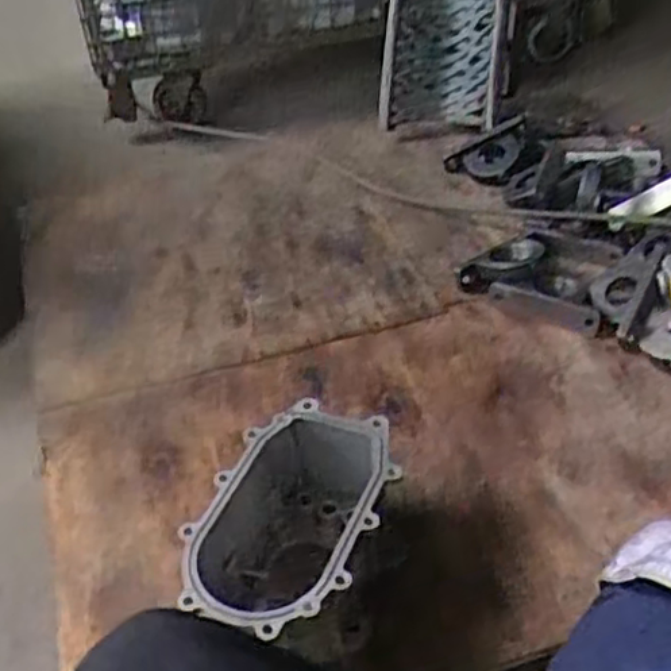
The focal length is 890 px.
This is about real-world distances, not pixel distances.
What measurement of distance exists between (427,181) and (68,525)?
78.8cm

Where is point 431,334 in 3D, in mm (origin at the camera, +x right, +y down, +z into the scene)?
(127, -2, 1182)

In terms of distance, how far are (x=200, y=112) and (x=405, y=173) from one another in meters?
0.509

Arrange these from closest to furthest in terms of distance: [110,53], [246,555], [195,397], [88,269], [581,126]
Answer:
[246,555], [195,397], [88,269], [581,126], [110,53]

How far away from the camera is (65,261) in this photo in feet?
4.621

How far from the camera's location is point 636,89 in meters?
1.692

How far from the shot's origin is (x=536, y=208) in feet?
4.281

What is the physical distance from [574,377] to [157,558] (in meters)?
0.549

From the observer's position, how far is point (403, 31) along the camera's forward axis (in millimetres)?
1475

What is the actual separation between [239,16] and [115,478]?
98.3cm

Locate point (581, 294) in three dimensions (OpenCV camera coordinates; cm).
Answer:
(32.5, -5.3, 118.6)

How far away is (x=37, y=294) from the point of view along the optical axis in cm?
137.5

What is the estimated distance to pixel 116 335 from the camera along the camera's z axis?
49.35 inches

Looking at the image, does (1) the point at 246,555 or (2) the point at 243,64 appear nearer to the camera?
(1) the point at 246,555

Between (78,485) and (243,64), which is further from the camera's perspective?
(243,64)

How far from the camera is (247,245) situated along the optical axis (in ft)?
4.492

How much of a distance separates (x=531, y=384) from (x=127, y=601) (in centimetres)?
54.4

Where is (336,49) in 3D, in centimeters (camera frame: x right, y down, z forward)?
(0.2, -54.9, 172.2)

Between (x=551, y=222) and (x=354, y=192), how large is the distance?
13.31 inches

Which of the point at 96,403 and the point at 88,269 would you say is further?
the point at 88,269

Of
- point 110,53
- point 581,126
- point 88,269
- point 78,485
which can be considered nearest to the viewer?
point 78,485

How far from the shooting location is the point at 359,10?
5.498 ft

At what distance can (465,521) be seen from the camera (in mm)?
971
